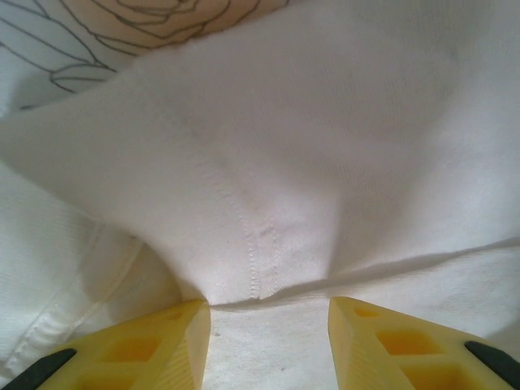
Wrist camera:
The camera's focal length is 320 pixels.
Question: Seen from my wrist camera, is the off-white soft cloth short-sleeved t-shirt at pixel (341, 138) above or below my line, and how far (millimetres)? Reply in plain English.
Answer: From the hand camera's perspective, the off-white soft cloth short-sleeved t-shirt at pixel (341, 138) is offset from the gripper centerline by 52 millimetres up.

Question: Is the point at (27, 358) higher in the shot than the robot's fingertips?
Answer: No.

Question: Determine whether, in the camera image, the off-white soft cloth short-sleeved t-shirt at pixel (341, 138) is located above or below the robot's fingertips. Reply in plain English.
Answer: In the camera image, the off-white soft cloth short-sleeved t-shirt at pixel (341, 138) is above the robot's fingertips.

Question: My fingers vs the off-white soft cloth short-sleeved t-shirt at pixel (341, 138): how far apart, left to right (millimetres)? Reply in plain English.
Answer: I need to move sideways to line up with the off-white soft cloth short-sleeved t-shirt at pixel (341, 138), and the move is 16 millimetres right.

